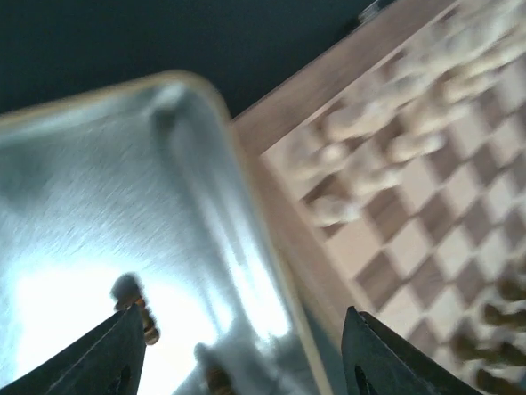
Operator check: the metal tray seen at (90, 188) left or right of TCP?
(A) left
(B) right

A

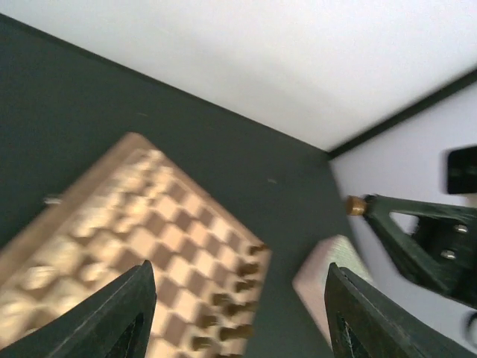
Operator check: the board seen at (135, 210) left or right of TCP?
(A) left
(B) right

A

